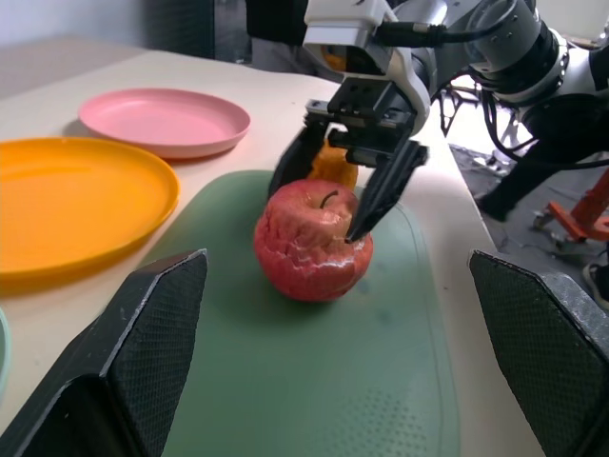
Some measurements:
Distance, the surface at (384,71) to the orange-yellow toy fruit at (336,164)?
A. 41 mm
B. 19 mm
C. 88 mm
C. 88 mm
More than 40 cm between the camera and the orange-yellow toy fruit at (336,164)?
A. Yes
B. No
B. No
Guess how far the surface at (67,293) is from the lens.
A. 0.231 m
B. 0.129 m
A. 0.231 m
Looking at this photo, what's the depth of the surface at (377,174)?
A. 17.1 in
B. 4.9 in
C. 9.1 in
C. 9.1 in
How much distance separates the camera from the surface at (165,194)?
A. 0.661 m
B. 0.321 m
B. 0.321 m
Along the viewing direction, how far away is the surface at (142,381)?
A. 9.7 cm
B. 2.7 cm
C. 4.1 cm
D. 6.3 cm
D. 6.3 cm
